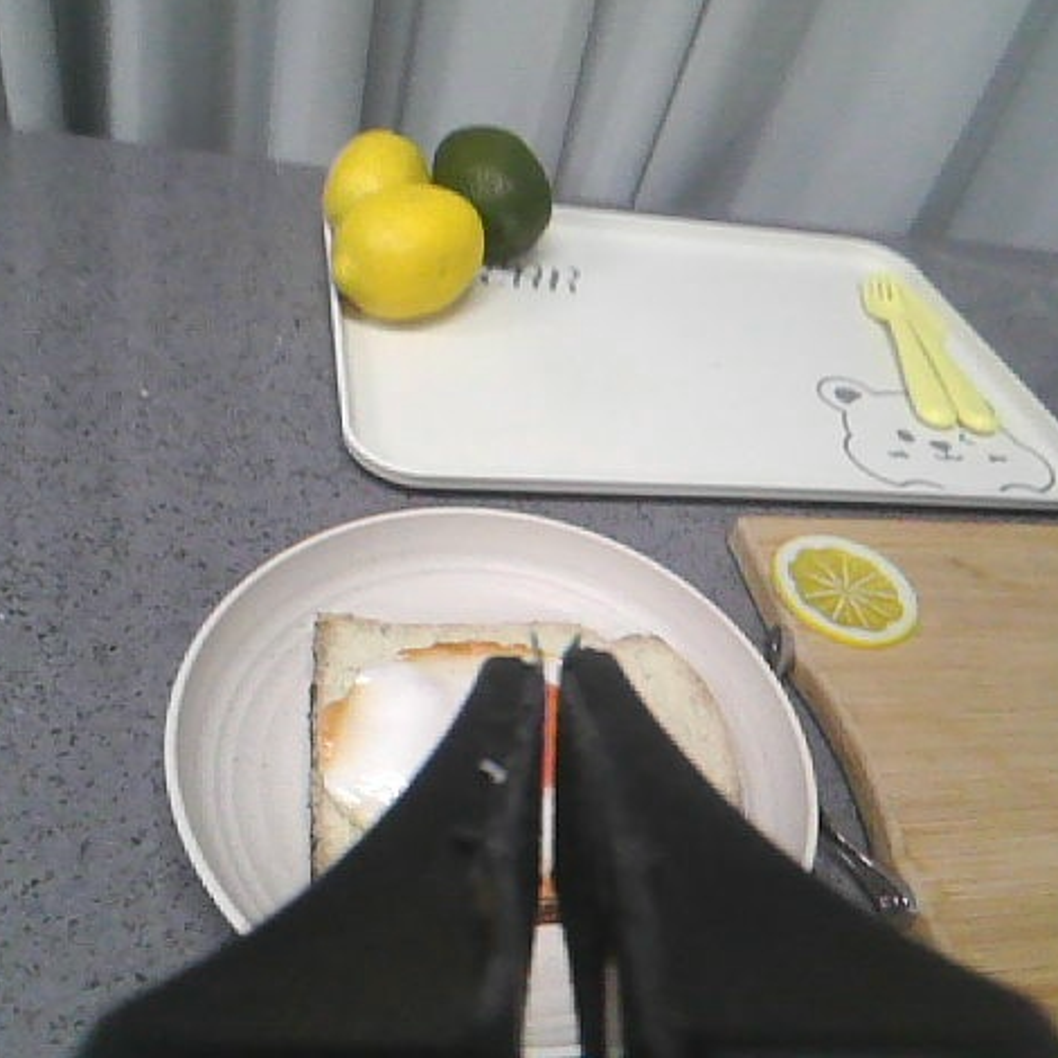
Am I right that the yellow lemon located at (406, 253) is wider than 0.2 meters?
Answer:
no
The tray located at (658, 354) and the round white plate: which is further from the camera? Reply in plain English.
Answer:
The tray is further.
